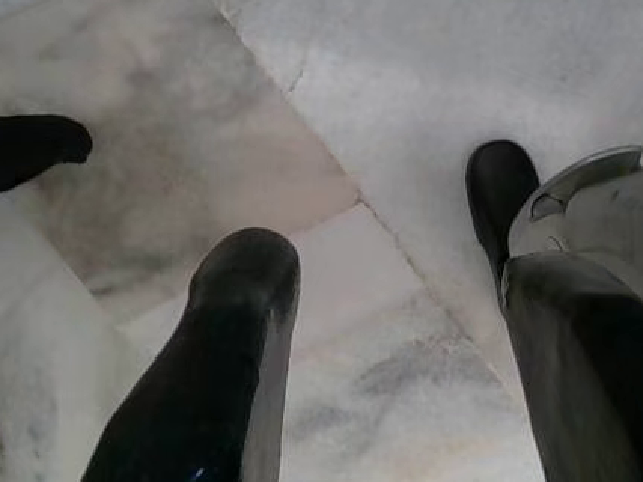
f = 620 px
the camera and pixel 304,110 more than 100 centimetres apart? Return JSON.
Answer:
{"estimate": false}
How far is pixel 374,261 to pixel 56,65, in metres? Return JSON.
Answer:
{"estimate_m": 0.390}
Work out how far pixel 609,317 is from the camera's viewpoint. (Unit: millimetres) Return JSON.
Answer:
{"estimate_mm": 71}
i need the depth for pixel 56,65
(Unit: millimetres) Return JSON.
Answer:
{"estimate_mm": 653}
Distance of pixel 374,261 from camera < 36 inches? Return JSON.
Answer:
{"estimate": true}
